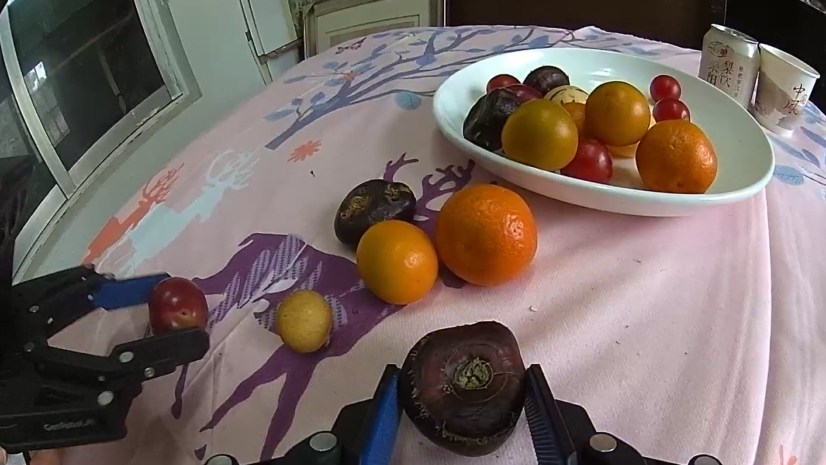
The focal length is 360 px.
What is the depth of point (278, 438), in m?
0.130
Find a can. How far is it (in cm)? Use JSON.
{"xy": [730, 60], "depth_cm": 22.2}
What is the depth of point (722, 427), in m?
0.108
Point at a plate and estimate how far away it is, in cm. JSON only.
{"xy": [740, 142], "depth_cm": 20.0}
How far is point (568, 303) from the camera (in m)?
0.157
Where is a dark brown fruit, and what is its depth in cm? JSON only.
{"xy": [460, 387], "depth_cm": 10.6}
